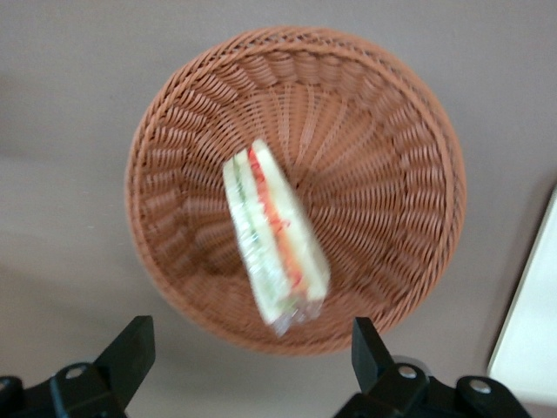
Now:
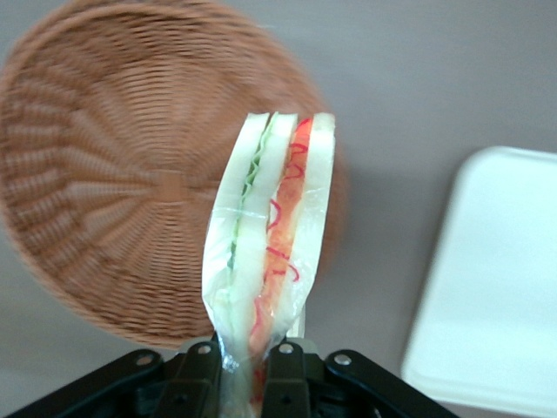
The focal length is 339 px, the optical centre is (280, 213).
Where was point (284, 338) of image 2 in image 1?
on the gripper
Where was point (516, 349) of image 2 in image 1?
out of view
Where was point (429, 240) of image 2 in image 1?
[520, 249]
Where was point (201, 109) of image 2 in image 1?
[322, 132]
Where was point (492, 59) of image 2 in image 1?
out of view
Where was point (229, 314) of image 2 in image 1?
moved
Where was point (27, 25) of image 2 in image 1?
[157, 55]
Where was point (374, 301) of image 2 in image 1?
[465, 306]
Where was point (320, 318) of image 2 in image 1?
[413, 322]
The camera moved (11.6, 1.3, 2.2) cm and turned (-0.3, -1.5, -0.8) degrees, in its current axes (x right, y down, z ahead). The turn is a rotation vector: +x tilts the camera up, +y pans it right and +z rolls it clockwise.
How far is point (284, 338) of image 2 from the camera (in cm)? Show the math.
In image 1: it moves with the camera, so can't triangulate
Estimated depth ≈ 12.5 cm
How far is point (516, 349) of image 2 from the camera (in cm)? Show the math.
In image 1: out of view, so can't triangulate
Estimated depth ≈ 34.3 cm
